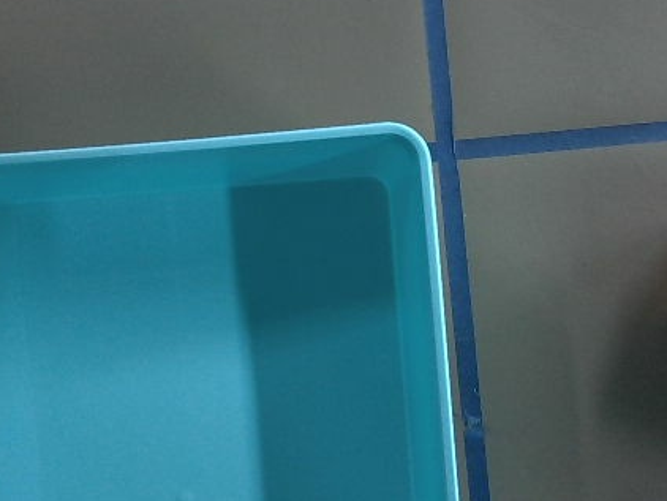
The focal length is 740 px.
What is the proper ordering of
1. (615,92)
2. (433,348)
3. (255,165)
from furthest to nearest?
(615,92), (255,165), (433,348)

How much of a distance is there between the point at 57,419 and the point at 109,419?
0.025 metres

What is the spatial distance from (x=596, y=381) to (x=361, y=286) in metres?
0.126

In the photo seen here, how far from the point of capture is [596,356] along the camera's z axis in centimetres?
36.2

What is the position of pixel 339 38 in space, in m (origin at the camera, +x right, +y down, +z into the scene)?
(0.003, -0.105, 0.362)

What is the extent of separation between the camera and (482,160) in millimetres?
361

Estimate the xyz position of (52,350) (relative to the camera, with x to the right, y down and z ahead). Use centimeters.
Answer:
(-13.6, 4.8, 36.7)

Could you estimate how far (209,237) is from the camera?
14.32 inches

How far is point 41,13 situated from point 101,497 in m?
0.239

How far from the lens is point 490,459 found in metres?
0.365

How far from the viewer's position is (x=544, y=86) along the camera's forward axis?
35.9 centimetres

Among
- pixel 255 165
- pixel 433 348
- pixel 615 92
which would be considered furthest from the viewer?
pixel 615 92

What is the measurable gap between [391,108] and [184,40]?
10.8 centimetres

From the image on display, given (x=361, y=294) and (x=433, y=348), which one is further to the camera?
(x=361, y=294)

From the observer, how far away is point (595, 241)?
0.360 m

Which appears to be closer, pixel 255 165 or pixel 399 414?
pixel 255 165

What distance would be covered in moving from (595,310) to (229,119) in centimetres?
20.4

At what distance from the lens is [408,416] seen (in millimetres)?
363

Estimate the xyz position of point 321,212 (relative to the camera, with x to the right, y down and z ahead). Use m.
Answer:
(-0.006, -0.019, 0.362)

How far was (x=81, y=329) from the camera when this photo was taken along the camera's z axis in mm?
366

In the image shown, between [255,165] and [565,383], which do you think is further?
[565,383]

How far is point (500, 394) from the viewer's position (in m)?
0.364

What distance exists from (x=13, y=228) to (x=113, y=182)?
0.231ft
